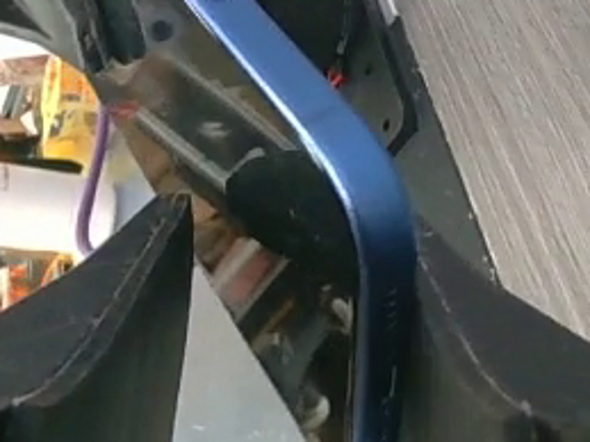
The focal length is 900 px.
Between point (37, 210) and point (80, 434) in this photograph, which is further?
point (37, 210)

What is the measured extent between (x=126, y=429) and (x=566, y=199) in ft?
0.93

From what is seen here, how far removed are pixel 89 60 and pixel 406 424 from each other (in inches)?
3.85

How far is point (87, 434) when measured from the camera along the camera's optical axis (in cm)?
8.1

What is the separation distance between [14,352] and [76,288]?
0.062ft

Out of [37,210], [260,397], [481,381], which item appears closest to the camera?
[481,381]

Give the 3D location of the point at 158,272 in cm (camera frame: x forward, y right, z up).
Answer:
(11.4, -1.7, -0.6)

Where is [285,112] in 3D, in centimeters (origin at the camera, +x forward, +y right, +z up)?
(10.6, -0.1, 1.3)

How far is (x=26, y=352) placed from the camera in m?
0.08

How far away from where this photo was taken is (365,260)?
4.17 inches

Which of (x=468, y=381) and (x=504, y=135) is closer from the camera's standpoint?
(x=468, y=381)

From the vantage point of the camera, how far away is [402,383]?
118 mm

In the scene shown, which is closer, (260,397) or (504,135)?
(504,135)

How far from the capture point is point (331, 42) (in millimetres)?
487

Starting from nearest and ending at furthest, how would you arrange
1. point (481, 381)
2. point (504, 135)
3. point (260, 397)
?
point (481, 381), point (504, 135), point (260, 397)

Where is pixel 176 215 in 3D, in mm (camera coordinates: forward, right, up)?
(134, -18, 1)

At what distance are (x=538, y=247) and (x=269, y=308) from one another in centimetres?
24.7

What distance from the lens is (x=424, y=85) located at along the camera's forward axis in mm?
446

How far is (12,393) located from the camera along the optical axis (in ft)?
0.23

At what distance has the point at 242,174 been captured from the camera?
13.2 centimetres

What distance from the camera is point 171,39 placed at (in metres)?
0.15
